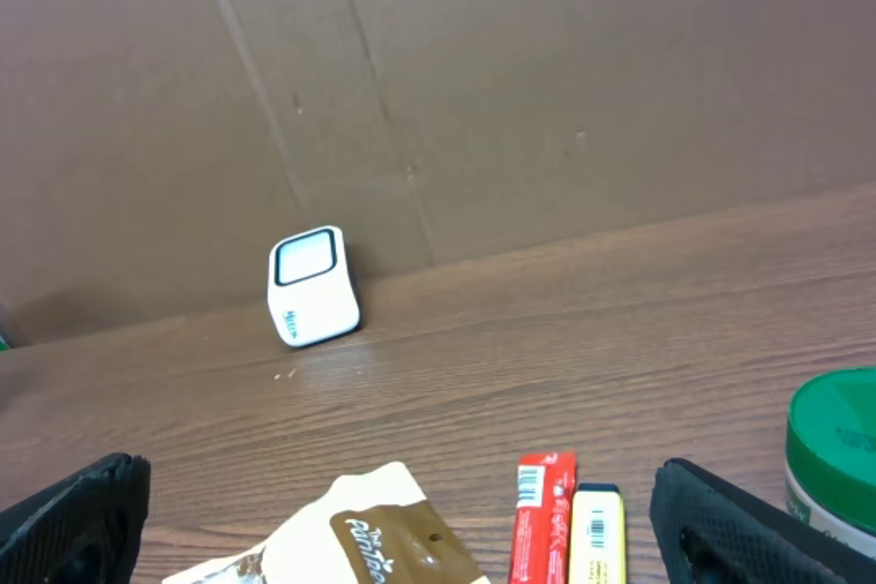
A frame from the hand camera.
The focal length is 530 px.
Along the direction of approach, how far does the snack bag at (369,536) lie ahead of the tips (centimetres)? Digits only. 13.4
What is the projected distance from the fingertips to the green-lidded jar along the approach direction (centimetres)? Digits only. 7.4
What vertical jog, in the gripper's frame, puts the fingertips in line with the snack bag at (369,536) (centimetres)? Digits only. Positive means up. -17.1
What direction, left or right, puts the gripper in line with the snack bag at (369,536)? left
